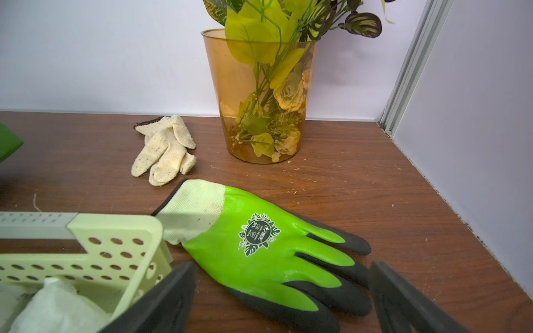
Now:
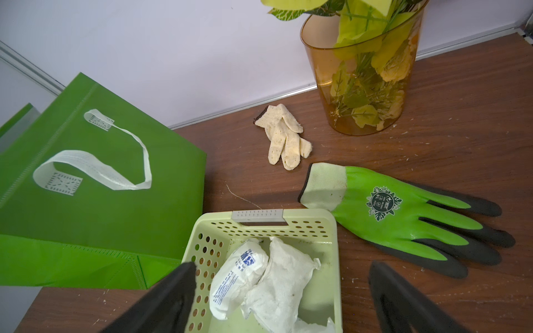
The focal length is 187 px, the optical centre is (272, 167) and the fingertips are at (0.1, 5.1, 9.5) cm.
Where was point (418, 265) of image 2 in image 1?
[285, 323]
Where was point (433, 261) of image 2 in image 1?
[303, 313]
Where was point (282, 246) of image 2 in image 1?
[59, 297]
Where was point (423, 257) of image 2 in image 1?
[291, 308]
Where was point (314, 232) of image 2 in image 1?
[137, 268]
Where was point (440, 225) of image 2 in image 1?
[315, 262]
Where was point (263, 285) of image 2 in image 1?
out of view
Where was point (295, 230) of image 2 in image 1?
[102, 264]
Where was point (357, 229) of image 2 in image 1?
[217, 269]
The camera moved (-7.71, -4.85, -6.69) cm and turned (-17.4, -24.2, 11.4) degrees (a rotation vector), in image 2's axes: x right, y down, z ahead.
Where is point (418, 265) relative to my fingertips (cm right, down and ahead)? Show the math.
Same point in image 1: (285, 323)
Lens distortion: small
Corrected for the turn = (285, 323) rotated by (17.4, 24.2, -11.4) degrees = (387, 246)
Parallax in x = 387 − 418 = -31 px
Pixels from centre = 387 − 272 = 115 px
Depth = (focal length × move right − pixels from centre × move ahead) / parallax = (187 × (-7.71) − 115 × (-6.69)) / (-31) = (-1441.77 − (-769.35)) / (-31) = -672.42 / (-31) = 21.7 cm
Right of the camera ≈ 17.0 cm
Down from the camera ≈ 10.6 cm
Offset = (right, down, depth) − fingertips = (17.0, 10.6, 21.7) − (0.1, 5.1, 9.5) = (16.9, 5.5, 12.2) cm
Between the fingers? no
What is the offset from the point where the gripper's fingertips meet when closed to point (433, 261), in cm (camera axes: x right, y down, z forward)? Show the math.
Same point in image 1: (303, 313)
Lens distortion: small
Corrected for the turn = (303, 313) rotated by (17.4, 24.2, -11.4) degrees = (407, 239)
Parallax in x = 407 − 433 = -26 px
Pixels from centre = 407 − 272 = 135 px
Depth = (focal length × move right − pixels from centre × move ahead) / parallax = (187 × (-7.71) − 135 × (-6.69)) / (-26) = (-1441.77 − (-903.15)) / (-26) = -538.62 / (-26) = 20.7 cm
Right of the camera ≈ 17.9 cm
Down from the camera ≈ 9.8 cm
Offset = (right, down, depth) − fingertips = (17.9, 9.8, 20.7) − (0.1, 5.1, 9.5) = (17.8, 4.7, 11.2) cm
Between the fingers? no
